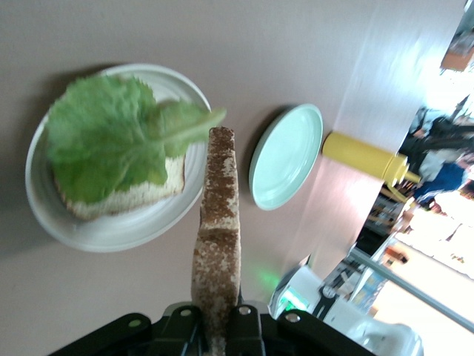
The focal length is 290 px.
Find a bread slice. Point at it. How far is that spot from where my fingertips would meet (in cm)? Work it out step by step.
Where the fingertips would meet: pixel (221, 289), depth: about 16.4 cm
Bread slice: pixel (216, 259), depth: about 11.2 cm
Ahead = object depth - fingertip depth = 11.2 - 16.4 = -5.2 cm
Right of the fingertips: about 0.1 cm
Down from the fingertips: about -3.2 cm
Straight-line distance = sqrt(ahead^2 + right^2 + down^2) = sqrt((-5.2)^2 + 0.1^2 + (-3.2)^2) = 6.1 cm
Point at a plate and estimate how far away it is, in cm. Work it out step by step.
Position in the image: (284, 159)
Opposite edges: (257, 204), (312, 105)
Span in pixels = sqrt((312 - 257)^2 + (204 - 105)^2) = 113 px
True span: about 19.6 cm
Distance from the camera = focal length * true span / span in pixels = 290 * 19.6 / 113 = 50.3 cm
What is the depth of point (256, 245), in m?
0.639
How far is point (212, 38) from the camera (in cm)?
31.9
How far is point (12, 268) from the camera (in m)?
0.269
